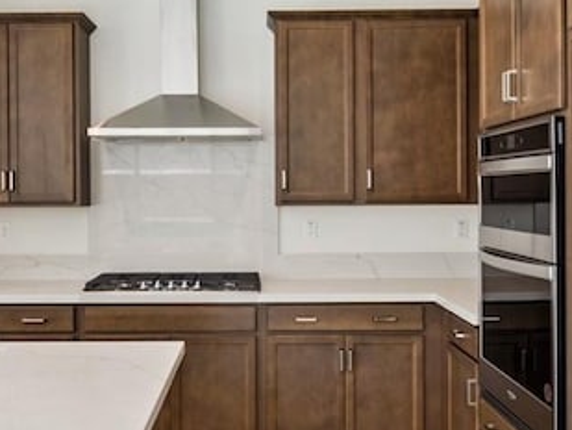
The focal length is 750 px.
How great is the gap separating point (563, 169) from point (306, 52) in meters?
2.10

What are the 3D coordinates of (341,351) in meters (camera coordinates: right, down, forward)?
(0.27, 0.67, 3.76)

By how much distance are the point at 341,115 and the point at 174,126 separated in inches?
34.6

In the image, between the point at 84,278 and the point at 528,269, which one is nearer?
the point at 528,269

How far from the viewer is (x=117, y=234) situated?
4.33 m

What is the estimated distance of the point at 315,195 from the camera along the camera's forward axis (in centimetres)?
402

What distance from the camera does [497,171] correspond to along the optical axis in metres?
2.63

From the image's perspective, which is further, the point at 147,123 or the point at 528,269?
the point at 147,123

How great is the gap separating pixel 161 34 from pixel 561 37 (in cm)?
250

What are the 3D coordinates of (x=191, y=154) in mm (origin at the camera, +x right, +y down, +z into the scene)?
(-547, -349, 4331)

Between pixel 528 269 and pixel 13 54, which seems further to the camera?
pixel 13 54

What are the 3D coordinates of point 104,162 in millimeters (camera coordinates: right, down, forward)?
(-1050, -306, 4321)

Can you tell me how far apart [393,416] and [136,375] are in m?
2.09

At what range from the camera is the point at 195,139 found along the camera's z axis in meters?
4.27

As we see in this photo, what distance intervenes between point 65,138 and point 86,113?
284 mm

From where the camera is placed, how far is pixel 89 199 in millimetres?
4260

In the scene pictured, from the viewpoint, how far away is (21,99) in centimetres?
395

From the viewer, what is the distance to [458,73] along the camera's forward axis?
3986mm

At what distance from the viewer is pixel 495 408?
2790 mm

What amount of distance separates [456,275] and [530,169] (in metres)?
2.14

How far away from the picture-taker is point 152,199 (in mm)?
4337
